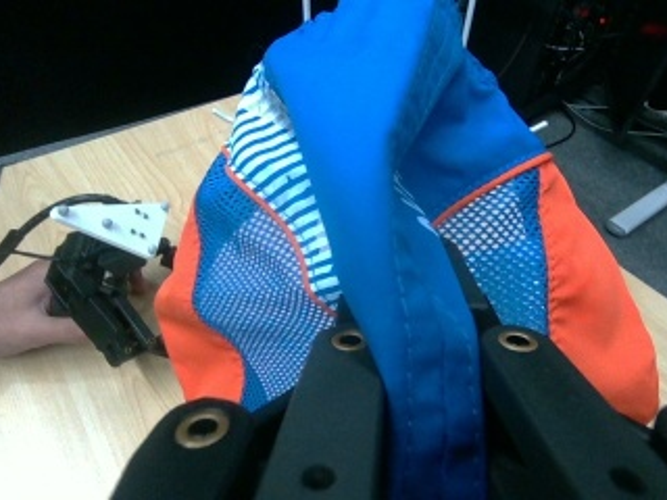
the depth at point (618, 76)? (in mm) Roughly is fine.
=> 1741 mm.
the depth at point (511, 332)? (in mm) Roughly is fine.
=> 73 mm.
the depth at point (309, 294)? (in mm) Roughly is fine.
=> 110 mm.
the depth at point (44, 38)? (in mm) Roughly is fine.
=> 1327 mm.
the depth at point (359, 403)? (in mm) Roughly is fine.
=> 61 mm.
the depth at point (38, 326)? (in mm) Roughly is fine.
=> 377 mm.
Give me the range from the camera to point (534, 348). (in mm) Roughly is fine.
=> 68 mm.
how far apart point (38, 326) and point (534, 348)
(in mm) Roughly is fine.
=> 410 mm.
